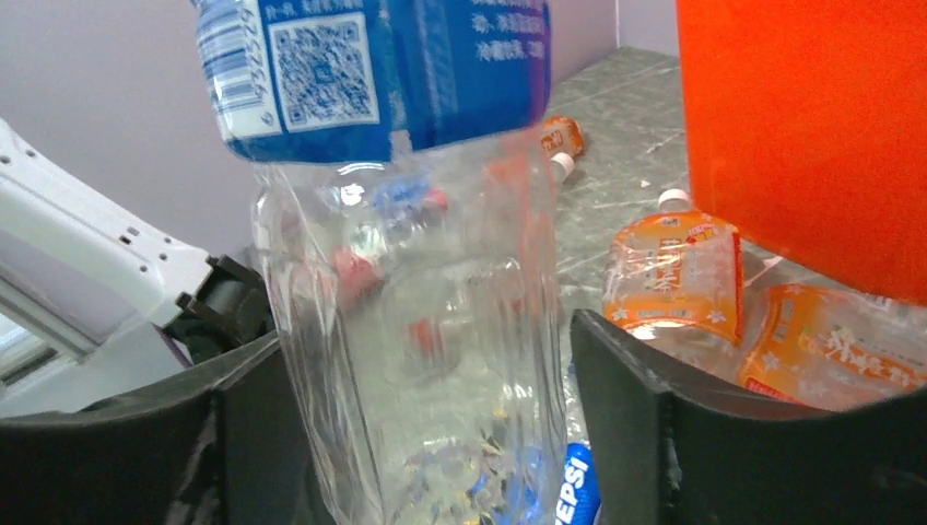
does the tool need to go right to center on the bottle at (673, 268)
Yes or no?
yes
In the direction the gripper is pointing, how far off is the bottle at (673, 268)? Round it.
roughly 16 centimetres
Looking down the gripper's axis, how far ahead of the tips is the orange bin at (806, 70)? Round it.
roughly 22 centimetres
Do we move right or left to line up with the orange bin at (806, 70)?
right
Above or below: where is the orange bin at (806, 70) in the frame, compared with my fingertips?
above
